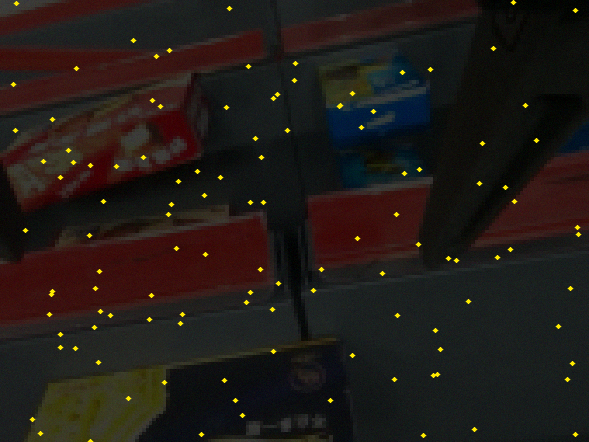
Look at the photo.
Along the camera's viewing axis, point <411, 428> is 11.9 inches out.
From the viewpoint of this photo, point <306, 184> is 26.4 inches away.
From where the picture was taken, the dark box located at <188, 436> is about 8.9 inches away.
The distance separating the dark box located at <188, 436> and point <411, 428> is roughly 5.6 inches.
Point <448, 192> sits 4.1 inches from the camera.
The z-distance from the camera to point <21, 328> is 9.8 inches.
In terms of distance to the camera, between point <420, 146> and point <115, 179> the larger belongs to point <420, 146>.
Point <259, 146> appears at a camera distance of 25.2 inches.
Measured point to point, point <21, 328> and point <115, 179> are 11.8 inches apart.
